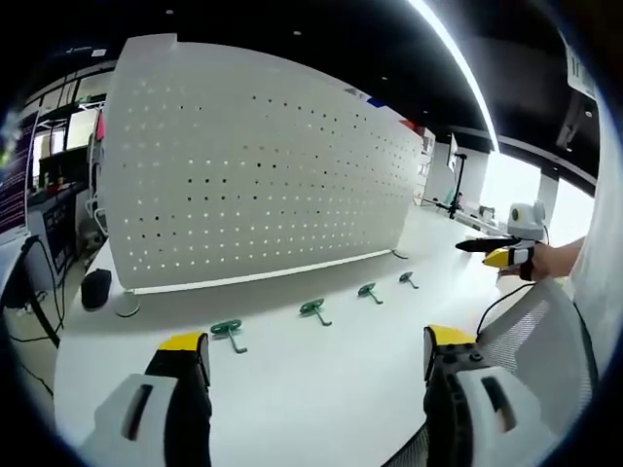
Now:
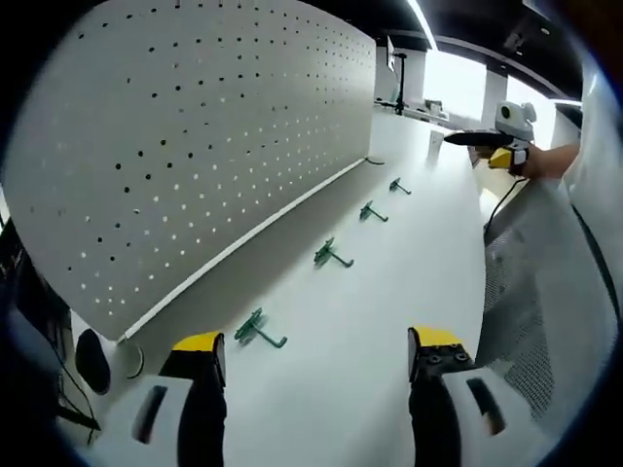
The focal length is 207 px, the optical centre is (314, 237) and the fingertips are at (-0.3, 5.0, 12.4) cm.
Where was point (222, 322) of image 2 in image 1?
[208, 320]
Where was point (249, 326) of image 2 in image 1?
[225, 329]
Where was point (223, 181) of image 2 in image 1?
[256, 226]
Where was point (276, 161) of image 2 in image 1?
[303, 228]
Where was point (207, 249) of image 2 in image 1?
[225, 269]
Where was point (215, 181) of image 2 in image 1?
[251, 223]
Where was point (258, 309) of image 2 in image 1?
[237, 321]
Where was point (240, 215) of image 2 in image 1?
[261, 257]
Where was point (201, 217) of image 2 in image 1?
[231, 244]
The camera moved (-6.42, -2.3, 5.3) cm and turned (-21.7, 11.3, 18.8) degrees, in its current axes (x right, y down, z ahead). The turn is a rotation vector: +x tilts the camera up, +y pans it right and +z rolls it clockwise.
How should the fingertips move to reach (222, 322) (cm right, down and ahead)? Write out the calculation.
Match in image 1: (208, 320)
Lens distortion: too large to triangulate
Depth ~ 20.2 cm
Right of the camera ~ -10.4 cm
Down from the camera ~ 9.6 cm
Offset = (right, down, depth) - fingertips = (-10.4, 9.6, 20.2) - (-0.3, 5.0, 12.4) = (-10.1, 4.6, 7.8) cm
Between the fingers? no
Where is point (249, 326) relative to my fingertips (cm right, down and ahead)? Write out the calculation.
Match in image 1: (225, 329)
Lens distortion: too large to triangulate
Depth ~ 19.0 cm
Right of the camera ~ -6.7 cm
Down from the camera ~ 9.1 cm
Offset = (right, down, depth) - fingertips = (-6.7, 9.1, 19.0) - (-0.3, 5.0, 12.4) = (-6.4, 4.1, 6.6) cm
Between the fingers? no
